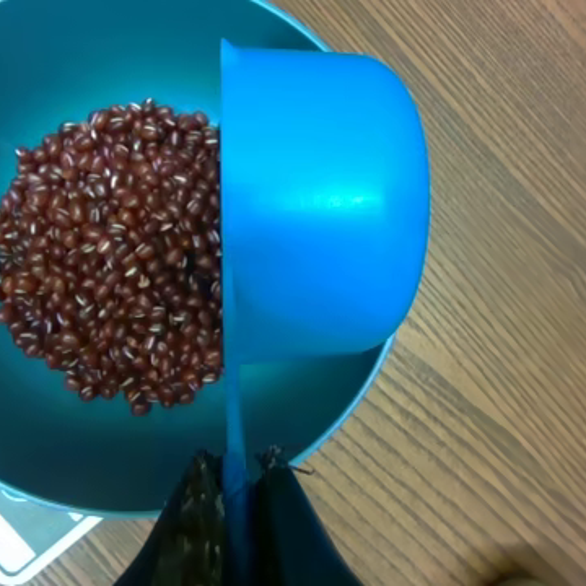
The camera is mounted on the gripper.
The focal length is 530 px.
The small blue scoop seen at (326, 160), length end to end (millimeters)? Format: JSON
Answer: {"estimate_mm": 74}
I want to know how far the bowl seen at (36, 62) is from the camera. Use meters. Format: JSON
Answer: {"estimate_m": 0.183}
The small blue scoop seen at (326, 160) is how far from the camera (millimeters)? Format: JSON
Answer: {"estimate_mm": 116}
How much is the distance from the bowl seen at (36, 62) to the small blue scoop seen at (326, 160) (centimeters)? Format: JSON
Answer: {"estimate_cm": 12.5}
